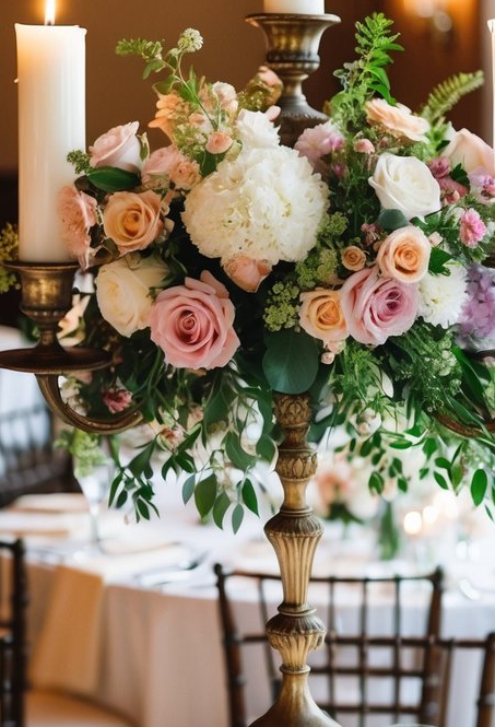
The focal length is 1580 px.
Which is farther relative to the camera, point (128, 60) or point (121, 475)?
point (128, 60)

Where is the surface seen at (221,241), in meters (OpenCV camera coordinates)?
(-0.02, -0.10, 1.34)

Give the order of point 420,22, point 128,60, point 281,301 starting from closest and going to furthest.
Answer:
point 281,301
point 420,22
point 128,60

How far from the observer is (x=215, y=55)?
764 cm

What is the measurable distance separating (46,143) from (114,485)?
322 millimetres

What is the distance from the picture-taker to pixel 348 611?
3.29m

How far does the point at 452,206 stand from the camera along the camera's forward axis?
1402 millimetres

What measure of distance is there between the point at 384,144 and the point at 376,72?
75 millimetres

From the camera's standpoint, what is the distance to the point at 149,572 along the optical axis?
3580mm

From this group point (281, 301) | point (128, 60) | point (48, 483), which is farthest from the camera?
point (128, 60)

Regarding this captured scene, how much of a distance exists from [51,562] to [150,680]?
416 millimetres

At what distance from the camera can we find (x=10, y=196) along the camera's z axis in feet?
29.9

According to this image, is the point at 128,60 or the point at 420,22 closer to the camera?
the point at 420,22

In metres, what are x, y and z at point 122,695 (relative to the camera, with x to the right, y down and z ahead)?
(-0.28, 0.75, 3.60)

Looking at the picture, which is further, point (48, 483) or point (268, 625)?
point (48, 483)

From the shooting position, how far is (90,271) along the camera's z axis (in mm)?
1582

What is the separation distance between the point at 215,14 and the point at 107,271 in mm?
6875

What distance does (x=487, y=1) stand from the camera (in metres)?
6.45

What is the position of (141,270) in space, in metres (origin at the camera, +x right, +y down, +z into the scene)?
(-0.09, -0.08, 1.41)

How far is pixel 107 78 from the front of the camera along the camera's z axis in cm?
819

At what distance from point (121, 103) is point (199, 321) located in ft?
22.2

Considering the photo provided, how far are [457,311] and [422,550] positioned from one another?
2113 mm

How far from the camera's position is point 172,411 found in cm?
146
